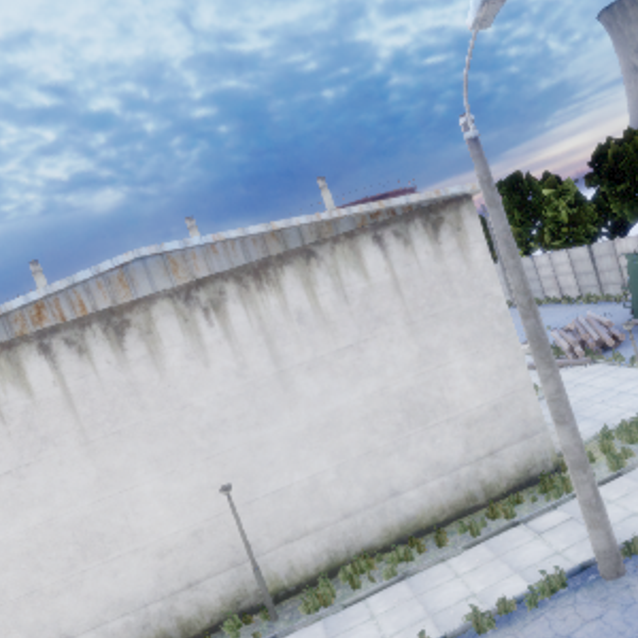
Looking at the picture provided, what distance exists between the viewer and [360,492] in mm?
17162

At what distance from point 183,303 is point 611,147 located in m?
33.0

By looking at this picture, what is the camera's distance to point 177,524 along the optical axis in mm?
16642

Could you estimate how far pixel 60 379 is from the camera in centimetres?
1634

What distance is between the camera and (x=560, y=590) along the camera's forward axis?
40.8ft

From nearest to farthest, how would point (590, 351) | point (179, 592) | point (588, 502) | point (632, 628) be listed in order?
point (632, 628), point (588, 502), point (179, 592), point (590, 351)

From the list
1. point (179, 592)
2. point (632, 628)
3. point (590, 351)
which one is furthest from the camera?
point (590, 351)

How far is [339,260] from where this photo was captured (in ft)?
56.0

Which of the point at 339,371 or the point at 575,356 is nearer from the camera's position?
the point at 339,371

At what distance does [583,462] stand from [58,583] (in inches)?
467

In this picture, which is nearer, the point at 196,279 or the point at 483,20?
the point at 483,20

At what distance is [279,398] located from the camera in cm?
1691

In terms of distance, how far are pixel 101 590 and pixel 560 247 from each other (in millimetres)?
42516

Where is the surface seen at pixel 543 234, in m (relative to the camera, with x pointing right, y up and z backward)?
(17.17, 6.35, -49.55)

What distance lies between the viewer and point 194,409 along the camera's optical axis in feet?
54.7

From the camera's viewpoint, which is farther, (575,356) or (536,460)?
(575,356)

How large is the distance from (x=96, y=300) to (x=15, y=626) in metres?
7.31

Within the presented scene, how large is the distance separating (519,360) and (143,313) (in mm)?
9491

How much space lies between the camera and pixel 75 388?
53.7 ft

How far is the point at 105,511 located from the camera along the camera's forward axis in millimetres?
16457

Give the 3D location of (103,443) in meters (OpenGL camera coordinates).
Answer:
(-4.72, -2.82, -16.44)

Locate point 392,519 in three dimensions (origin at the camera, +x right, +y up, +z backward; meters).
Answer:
(1.96, -5.12, -17.26)

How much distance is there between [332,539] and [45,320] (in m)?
8.39
